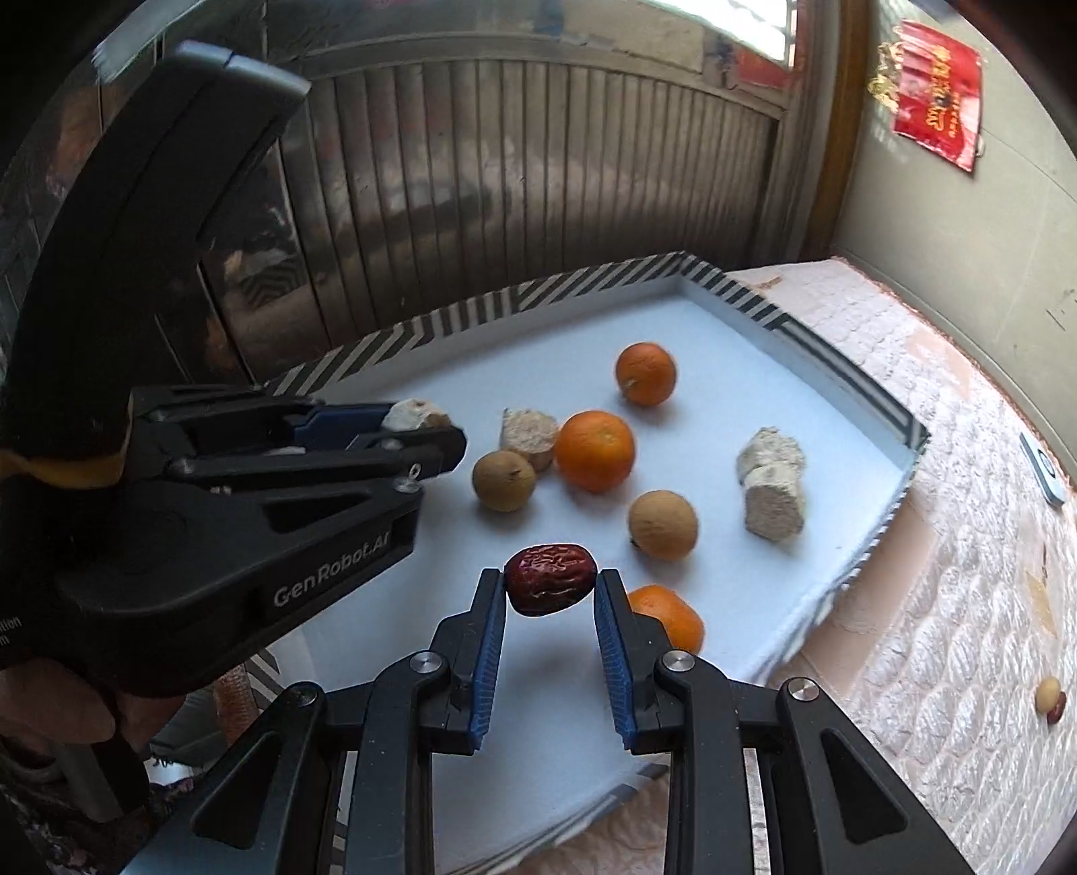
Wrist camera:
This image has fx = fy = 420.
Prompt: With the dark red date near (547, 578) as the fixed target, is the small orange near (596, 445) moved down or up in the image?
(A) up
(B) down
Response: B

Prompt: Does the small orange near (596, 445) measure under 5 cm across?
(A) Yes
(B) No
Response: A

